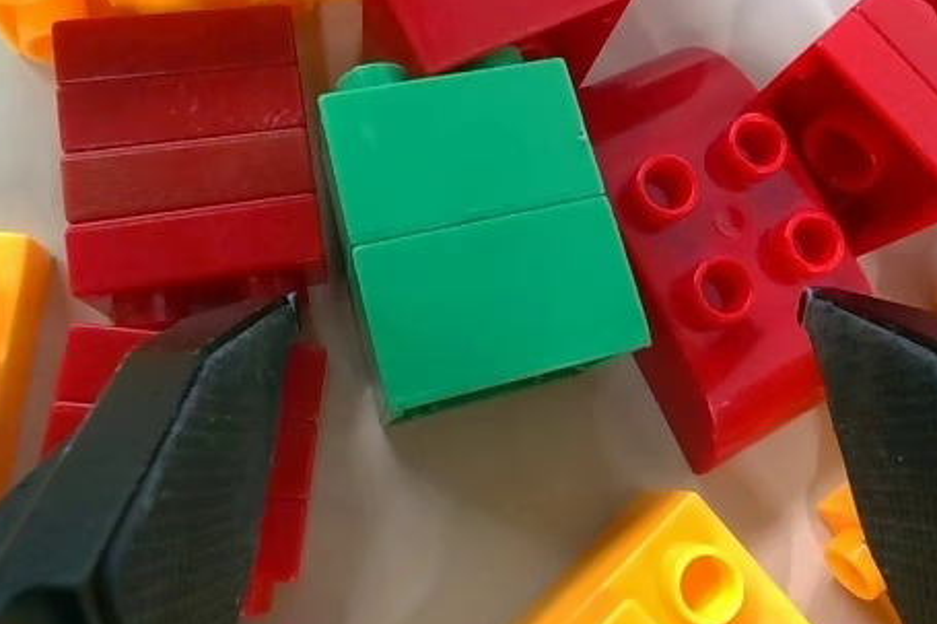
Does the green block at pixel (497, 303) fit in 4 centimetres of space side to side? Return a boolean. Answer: true
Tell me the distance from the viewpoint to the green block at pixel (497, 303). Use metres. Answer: 0.090 metres
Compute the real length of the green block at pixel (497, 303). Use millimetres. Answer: 30 millimetres
